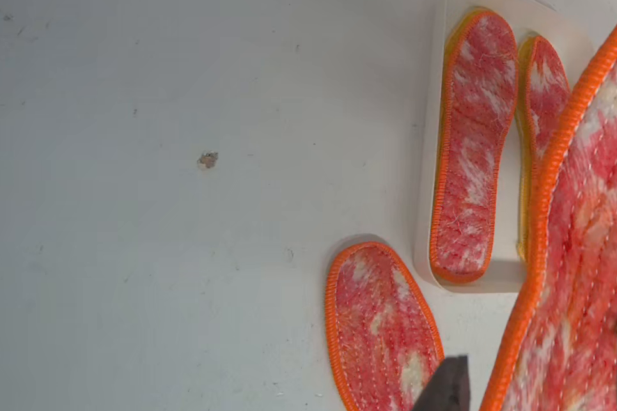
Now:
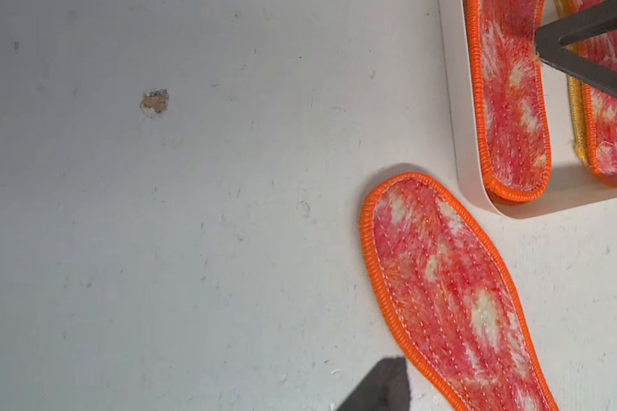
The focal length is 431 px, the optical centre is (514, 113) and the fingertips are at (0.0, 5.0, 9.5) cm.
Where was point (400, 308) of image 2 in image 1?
[343, 350]
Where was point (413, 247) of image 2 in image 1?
[365, 302]
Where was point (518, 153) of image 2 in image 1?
[462, 242]
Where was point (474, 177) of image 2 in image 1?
[423, 254]
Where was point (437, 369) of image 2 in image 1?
out of view
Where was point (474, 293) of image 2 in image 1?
[407, 353]
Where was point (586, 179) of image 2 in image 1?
[521, 275]
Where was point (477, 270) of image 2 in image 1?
[413, 334]
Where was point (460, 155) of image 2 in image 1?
[416, 235]
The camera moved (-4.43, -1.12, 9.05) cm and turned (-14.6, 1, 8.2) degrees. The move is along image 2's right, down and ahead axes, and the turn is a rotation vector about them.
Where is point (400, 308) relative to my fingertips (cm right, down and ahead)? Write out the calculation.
Same point in image 1: (343, 350)
Lens distortion: small
Without the rotation = (343, 350) rotated by (14.6, -1, -8.2) degrees = (377, 243)
Parallax in y = 243 - 308 = -65 px
Pixels from centre = 243 - 113 = 130 px
Depth = (focal length * move down - pixels from centre * move ahead) / parallax = (431 * (-1.12) - 130 * 9.05) / (-65) = (-482.72 - 1176.5) / (-65) = -1659.22 / (-65) = 25.5 cm
Right of the camera ≈ -6.8 cm
Down from the camera ≈ 10.8 cm
From the fingertips = (right, down, depth) - fingertips = (-6.8, 10.8, 25.5) - (0.0, 5.0, 9.5) = (-6.8, 5.8, 16.0) cm
Between the fingers? no
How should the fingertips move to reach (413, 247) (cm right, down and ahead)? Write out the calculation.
Same point in image 1: (365, 302)
Lens distortion: small, but non-square pixels can throw off triangulation
Depth by eye ≈ 25.8 cm
Right of the camera ≈ -6.1 cm
Down from the camera ≈ 7.6 cm
From the fingertips = (right, down, depth) - fingertips = (-6.1, 7.6, 25.8) - (0.0, 5.0, 9.5) = (-6.1, 2.6, 16.3) cm
Between the fingers? no
